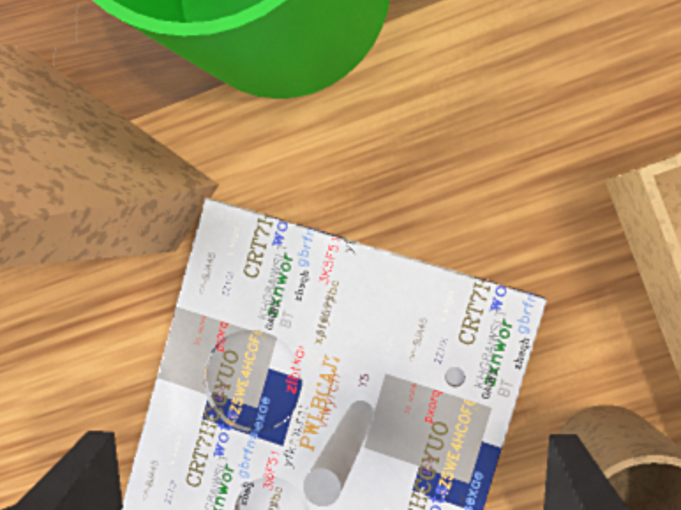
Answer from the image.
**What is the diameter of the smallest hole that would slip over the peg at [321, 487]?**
9 millimeters.

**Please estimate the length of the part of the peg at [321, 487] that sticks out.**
60 millimeters.

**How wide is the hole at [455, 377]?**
7 millimeters.

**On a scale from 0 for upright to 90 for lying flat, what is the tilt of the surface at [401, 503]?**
90 degrees.

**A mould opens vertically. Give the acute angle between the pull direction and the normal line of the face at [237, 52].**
90 degrees.

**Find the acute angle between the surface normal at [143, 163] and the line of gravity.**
80 degrees.

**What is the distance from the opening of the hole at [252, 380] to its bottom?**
3 millimeters.

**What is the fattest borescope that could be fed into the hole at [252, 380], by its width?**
35 millimeters.

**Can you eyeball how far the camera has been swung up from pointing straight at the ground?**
11 degrees.

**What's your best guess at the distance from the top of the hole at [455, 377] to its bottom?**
3 millimeters.

